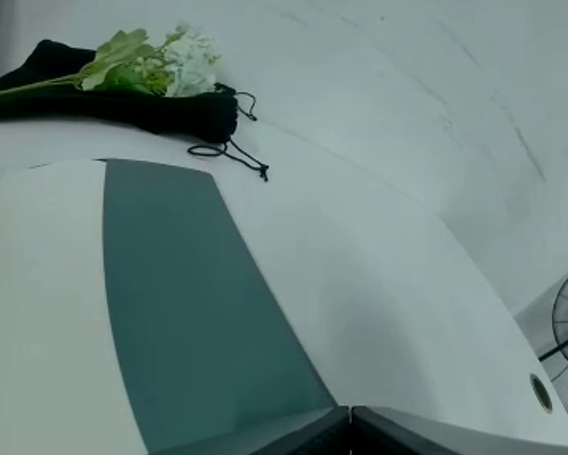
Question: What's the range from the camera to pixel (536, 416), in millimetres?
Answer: 127 millimetres

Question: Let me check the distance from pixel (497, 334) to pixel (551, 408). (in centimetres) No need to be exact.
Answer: 16 centimetres

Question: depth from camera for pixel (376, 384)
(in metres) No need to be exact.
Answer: 0.12 metres

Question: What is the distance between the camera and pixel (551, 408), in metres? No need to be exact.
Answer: 0.14 metres

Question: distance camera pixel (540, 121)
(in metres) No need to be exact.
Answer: 0.40 metres

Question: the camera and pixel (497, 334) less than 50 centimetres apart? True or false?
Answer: true

